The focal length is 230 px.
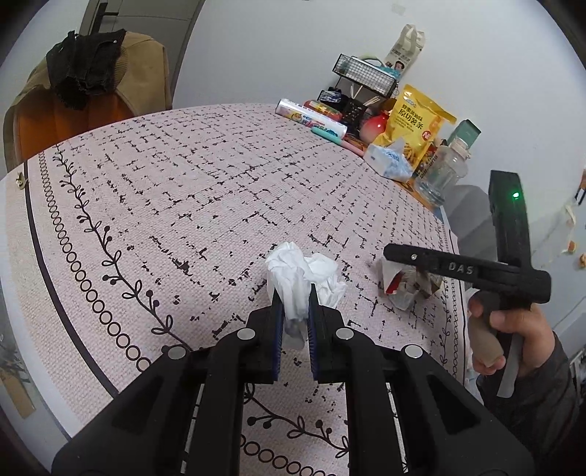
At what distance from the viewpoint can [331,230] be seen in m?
0.280

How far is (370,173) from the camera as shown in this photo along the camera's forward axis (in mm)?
508

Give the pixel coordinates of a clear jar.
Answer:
(443, 176)

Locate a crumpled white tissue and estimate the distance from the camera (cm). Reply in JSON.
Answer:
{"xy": [300, 275], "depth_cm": 12.2}

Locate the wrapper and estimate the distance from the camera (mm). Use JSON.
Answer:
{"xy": [399, 286], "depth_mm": 222}

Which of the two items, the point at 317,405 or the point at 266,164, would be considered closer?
the point at 317,405

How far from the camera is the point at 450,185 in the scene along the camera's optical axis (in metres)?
0.554

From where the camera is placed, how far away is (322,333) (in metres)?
0.082

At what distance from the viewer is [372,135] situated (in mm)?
687

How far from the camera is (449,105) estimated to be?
0.688 m

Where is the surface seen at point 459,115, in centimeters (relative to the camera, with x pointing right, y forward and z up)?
(73.5, 68.4, 52.4)

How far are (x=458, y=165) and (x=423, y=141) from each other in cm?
15.7

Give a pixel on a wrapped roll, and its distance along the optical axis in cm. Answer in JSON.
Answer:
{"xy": [311, 117], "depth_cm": 54.6}

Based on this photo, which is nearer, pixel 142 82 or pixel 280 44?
pixel 142 82

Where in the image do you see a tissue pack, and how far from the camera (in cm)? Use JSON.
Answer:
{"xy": [388, 163], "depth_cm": 50.3}

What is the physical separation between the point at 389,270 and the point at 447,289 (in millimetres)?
186

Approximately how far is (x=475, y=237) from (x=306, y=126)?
0.780 meters

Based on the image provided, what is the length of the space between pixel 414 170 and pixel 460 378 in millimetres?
693

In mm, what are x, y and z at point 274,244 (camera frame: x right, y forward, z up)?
(-18, 224, -10)

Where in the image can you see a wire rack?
(366, 75)

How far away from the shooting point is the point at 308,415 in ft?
0.396

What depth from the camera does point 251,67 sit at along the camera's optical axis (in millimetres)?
1021

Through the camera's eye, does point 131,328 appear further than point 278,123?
No
